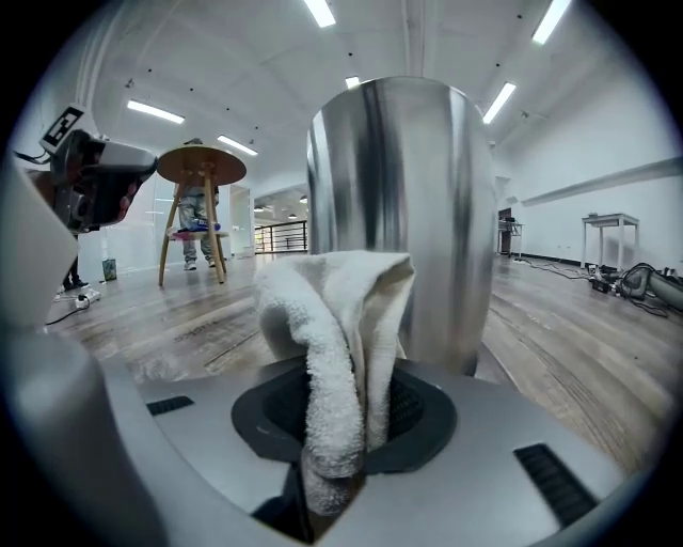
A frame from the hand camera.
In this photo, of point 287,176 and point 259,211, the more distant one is point 259,211.
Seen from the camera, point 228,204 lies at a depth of 13.5 feet.
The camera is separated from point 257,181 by 15.8 feet.
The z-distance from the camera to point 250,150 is 10.5 feet.
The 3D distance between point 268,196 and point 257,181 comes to 2.2 feet.
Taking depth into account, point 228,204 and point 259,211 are 4.5 feet apart.
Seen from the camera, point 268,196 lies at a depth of 16.8 feet.
